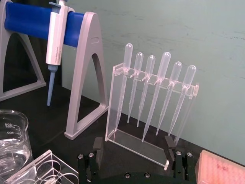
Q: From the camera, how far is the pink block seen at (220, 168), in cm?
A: 27.7 centimetres
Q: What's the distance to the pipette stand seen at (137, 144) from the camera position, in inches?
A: 14.5 inches
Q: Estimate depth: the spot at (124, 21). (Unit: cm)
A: 67.7 centimetres
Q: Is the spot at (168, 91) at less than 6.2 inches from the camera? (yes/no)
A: no
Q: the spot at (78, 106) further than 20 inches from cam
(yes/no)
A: no
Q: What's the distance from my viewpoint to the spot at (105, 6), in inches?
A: 27.4 inches
